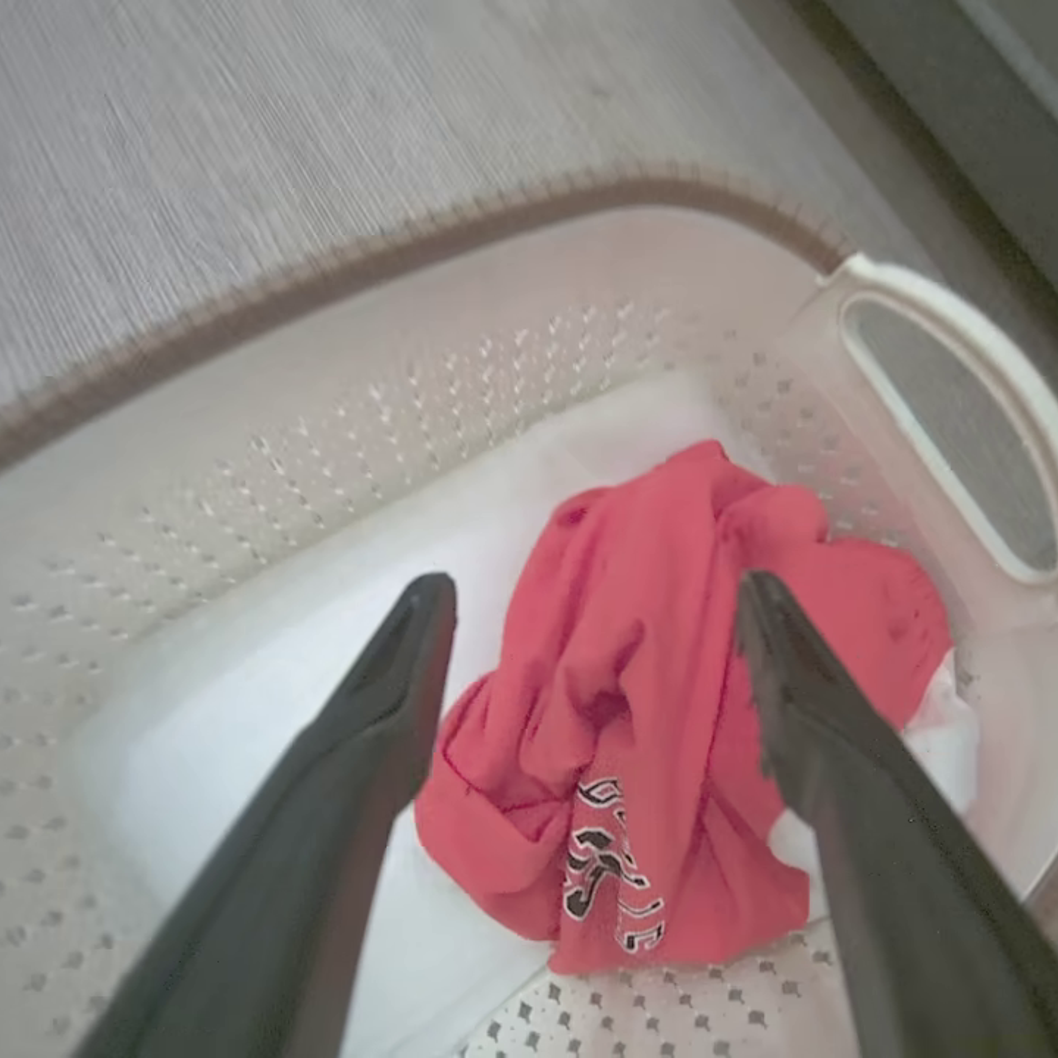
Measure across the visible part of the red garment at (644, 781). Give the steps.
Actual size ≈ 17.8 cm
Edge pixels: (551, 959), (798, 488)
Size in pixels = √((798 - 551)² + (959 - 488)²) = 532 px
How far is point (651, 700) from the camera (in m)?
0.195
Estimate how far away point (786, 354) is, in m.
0.241
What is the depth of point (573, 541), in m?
0.226
